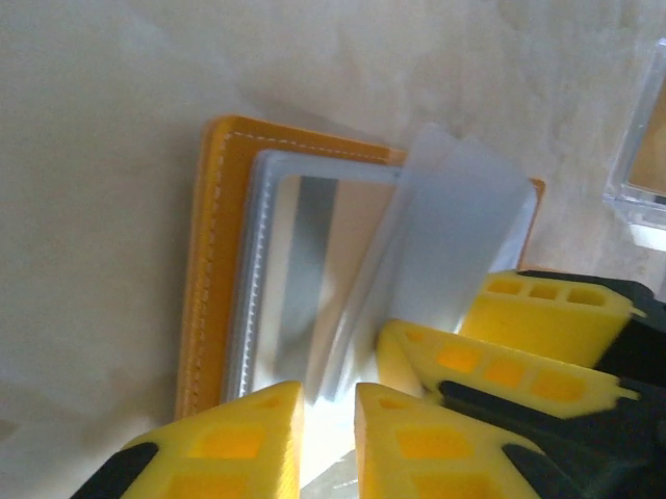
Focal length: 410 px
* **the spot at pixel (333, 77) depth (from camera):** 3.9 inches
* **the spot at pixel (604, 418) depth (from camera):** 3.2 inches
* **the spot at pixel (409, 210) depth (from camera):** 4.9 inches
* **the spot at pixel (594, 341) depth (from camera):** 4.7 inches
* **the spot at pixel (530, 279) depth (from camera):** 5.5 inches
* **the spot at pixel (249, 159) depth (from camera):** 3.2 inches
